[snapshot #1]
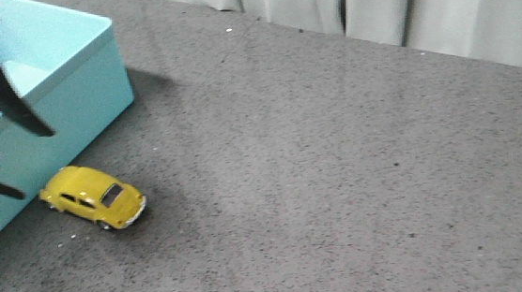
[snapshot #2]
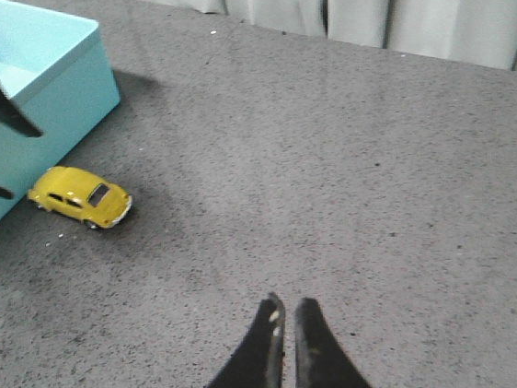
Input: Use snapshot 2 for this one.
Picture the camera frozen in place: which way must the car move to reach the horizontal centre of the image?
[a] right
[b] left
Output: [a] right
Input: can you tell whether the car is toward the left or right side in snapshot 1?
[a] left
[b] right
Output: [a] left
